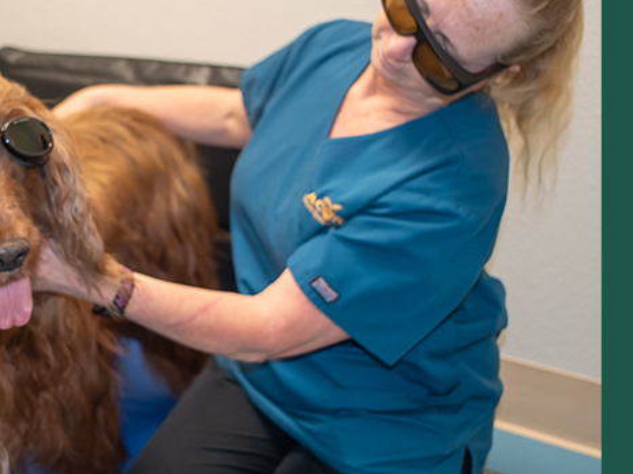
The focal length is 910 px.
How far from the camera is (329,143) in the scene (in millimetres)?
2112

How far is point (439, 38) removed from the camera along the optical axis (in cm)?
188

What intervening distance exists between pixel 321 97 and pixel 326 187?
311 mm

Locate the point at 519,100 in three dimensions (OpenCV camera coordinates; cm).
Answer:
(46, -31, 214)

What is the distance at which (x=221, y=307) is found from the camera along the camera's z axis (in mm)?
1949

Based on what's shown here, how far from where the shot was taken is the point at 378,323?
1973 mm

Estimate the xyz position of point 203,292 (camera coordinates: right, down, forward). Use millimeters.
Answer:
(-242, 119, 1940)

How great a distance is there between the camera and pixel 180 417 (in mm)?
2442

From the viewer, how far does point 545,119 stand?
217 centimetres

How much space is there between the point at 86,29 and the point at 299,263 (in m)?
2.01

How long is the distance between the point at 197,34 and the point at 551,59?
1684mm

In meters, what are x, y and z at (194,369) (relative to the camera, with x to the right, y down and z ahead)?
(-0.40, 0.44, 2.93)

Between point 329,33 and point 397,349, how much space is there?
0.88 metres

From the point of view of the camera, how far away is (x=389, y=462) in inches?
84.0

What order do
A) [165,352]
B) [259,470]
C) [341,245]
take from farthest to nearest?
[165,352] → [259,470] → [341,245]

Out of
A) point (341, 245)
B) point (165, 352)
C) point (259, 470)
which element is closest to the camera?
point (341, 245)

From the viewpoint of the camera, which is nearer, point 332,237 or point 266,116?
point 332,237

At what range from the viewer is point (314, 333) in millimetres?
1977

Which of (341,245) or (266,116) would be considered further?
(266,116)

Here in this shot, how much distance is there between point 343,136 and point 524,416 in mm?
1560

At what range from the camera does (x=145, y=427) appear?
2913mm

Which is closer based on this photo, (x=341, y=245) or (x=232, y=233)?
(x=341, y=245)

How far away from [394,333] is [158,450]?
777 mm
